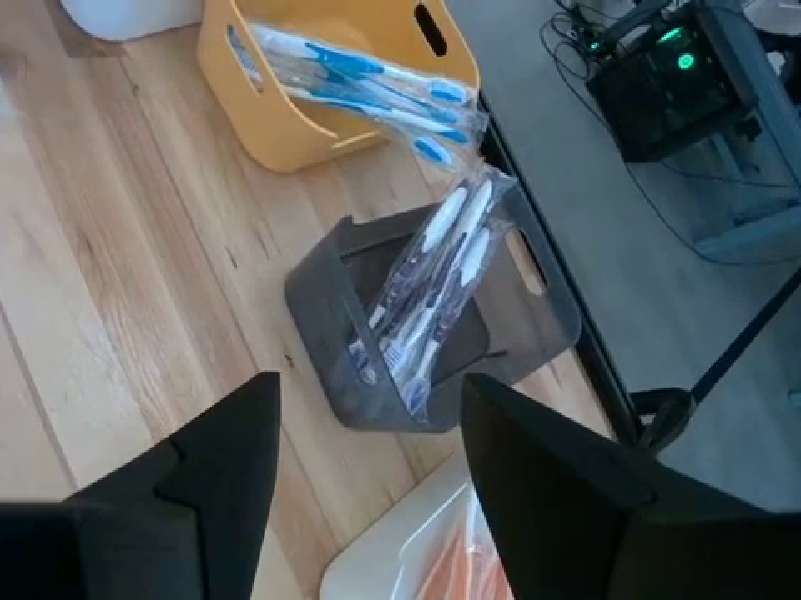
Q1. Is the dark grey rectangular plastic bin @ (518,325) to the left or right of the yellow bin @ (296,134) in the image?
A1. right

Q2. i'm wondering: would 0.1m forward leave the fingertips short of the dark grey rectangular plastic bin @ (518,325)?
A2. yes

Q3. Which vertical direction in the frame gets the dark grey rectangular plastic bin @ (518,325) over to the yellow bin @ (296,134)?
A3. up

